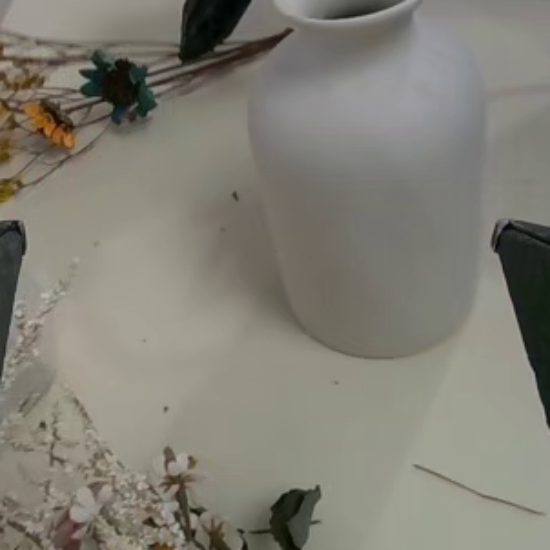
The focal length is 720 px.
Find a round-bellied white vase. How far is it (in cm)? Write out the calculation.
Position in the image: (368, 99)
Endpoints: (252, 151), (483, 151)
Span in pixels = 483 − 252 = 231 px
Real span ≈ 7.3 cm
Depth = focal length × real span ÷ span in pixels = 720 × 7.3 ÷ 231 = 22.8 cm
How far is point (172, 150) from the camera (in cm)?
38.3
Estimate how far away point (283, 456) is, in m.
0.250
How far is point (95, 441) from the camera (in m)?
0.200
